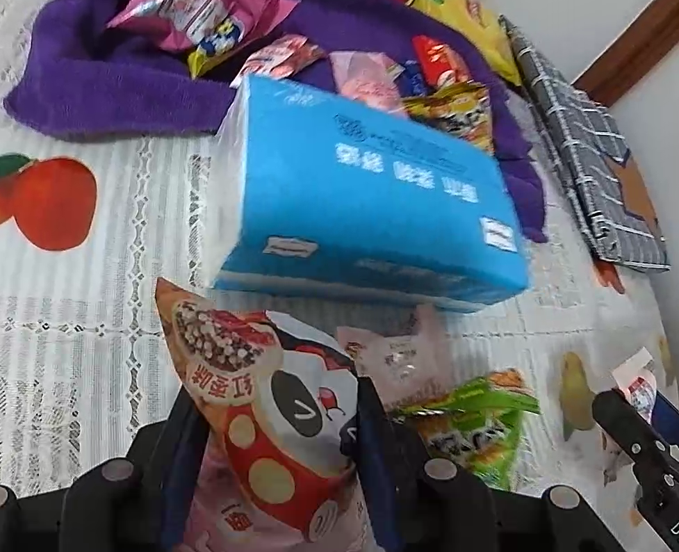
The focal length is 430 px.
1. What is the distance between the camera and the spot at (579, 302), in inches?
~13.0 inches
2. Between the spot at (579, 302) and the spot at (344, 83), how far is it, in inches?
~10.3 inches
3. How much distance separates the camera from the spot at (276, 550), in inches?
~3.3 inches
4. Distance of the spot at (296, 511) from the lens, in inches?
~3.3 inches
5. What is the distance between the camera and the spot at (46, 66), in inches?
~5.9 inches
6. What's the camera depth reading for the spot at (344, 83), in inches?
~10.6 inches
